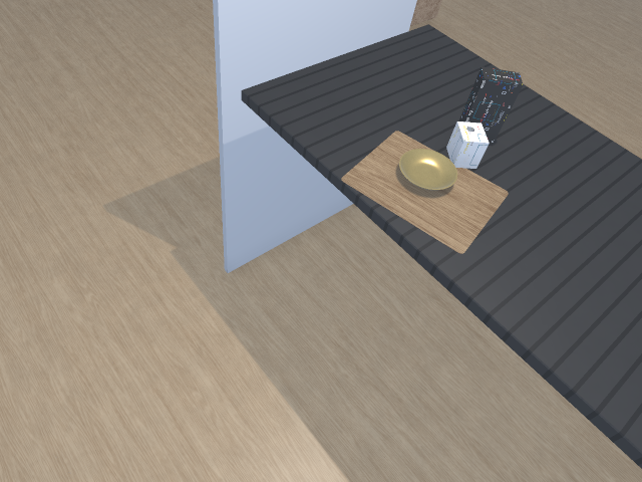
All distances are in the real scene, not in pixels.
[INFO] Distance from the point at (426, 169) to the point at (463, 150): 0.08 m
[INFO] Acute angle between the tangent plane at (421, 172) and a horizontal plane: 0 degrees
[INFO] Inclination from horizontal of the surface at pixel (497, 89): 90 degrees
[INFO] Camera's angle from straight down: 40 degrees
